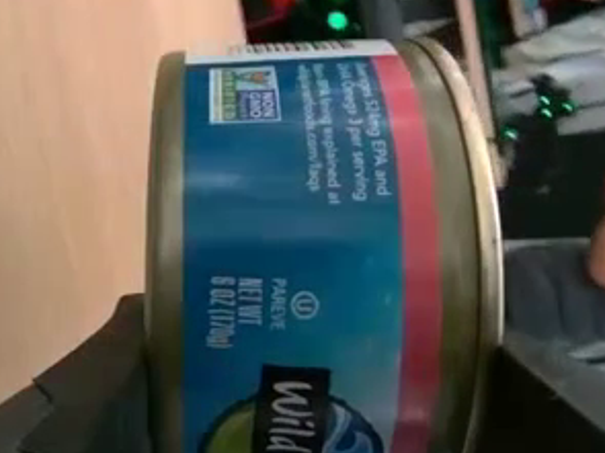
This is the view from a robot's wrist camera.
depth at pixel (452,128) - 9 cm.
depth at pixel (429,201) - 9 cm.
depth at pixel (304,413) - 9 cm.
